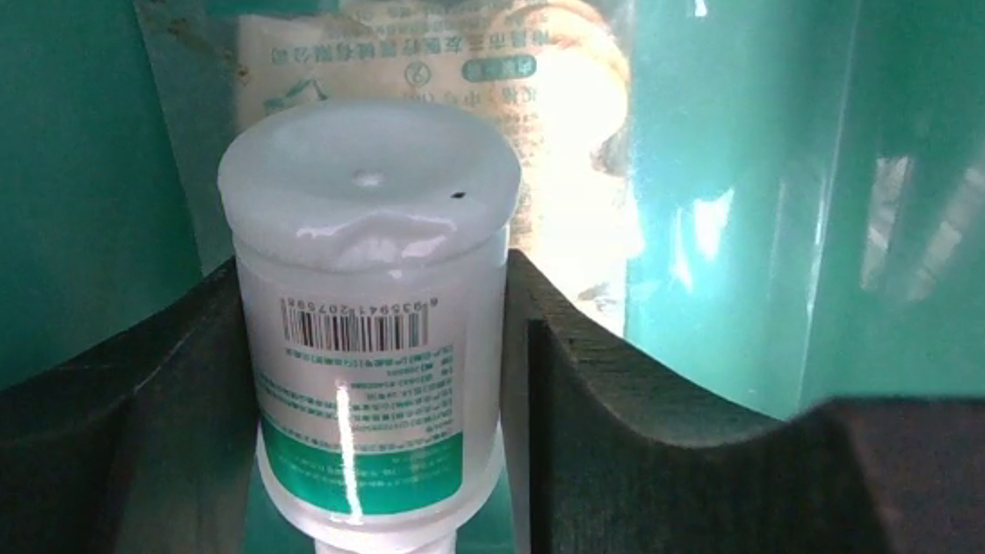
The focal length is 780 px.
Need the left-right offset of the green label seen at 407,477 wrt the fingertips. In mm, please. Roughly is fine.
=> Right 5 millimetres.
